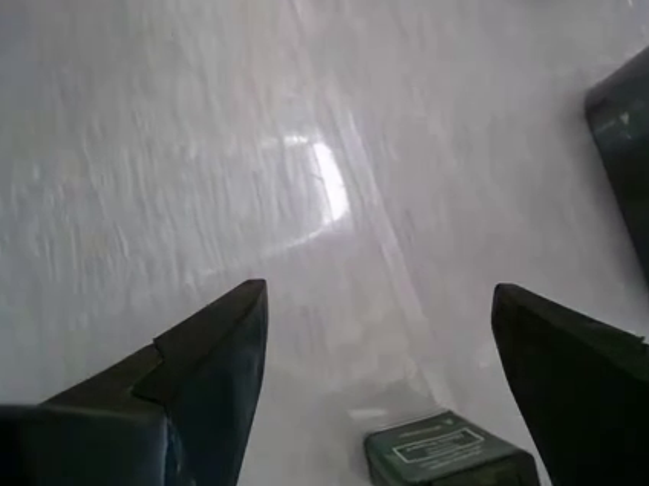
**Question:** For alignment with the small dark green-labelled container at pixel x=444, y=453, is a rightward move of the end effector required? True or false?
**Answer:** True.

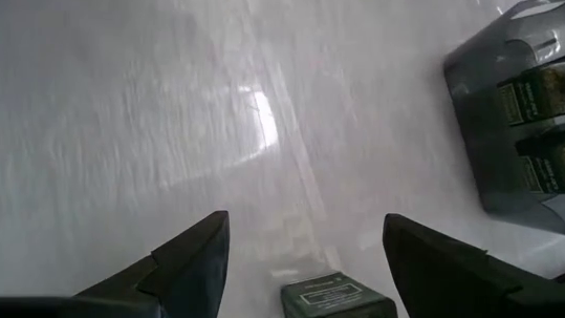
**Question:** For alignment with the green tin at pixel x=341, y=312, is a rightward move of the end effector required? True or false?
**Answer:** True.

